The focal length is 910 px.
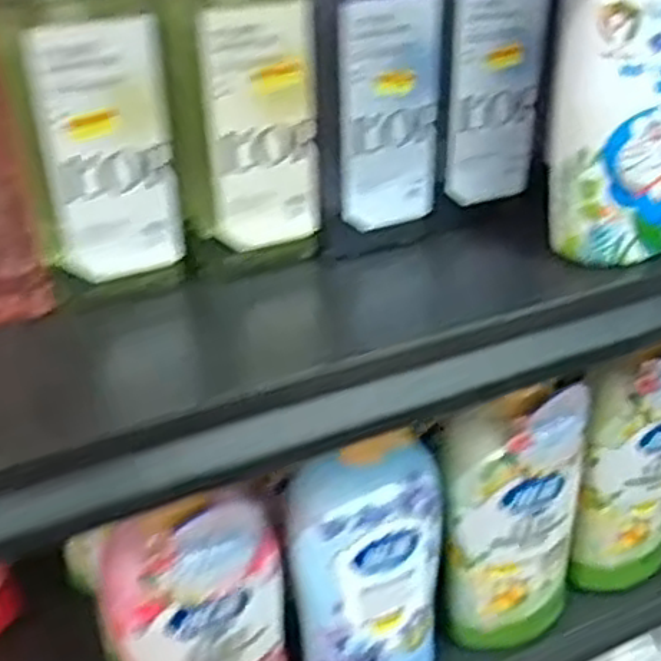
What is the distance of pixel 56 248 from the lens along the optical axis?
0.469 m

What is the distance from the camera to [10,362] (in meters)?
0.520

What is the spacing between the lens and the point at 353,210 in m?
0.520

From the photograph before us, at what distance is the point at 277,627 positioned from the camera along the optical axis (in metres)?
0.591

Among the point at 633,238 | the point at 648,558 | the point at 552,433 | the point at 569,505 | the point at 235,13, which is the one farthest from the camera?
the point at 648,558

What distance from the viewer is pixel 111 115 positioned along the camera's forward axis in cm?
44.5

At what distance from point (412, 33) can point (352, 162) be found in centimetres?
7.6

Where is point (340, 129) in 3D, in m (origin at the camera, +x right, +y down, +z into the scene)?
(0.006, -0.107, 0.487)

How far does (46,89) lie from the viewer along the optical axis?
1.406 feet

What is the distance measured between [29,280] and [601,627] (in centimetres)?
60.6

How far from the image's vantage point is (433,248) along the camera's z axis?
1.893 feet

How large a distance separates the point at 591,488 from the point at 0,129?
0.469m

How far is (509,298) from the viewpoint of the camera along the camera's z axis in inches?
23.19

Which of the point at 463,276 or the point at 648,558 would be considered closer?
the point at 463,276

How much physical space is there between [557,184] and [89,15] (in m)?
0.253

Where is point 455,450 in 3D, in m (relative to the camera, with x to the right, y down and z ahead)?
(0.086, 0.082, 0.618)

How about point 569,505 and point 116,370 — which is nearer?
point 116,370

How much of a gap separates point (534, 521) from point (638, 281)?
0.193 meters

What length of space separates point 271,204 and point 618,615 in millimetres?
551

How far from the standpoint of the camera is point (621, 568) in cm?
72.3

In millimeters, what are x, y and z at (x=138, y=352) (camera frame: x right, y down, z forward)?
(-108, 12, 535)

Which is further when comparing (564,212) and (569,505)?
(569,505)

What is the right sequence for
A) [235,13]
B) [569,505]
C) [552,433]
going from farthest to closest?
[569,505] → [552,433] → [235,13]
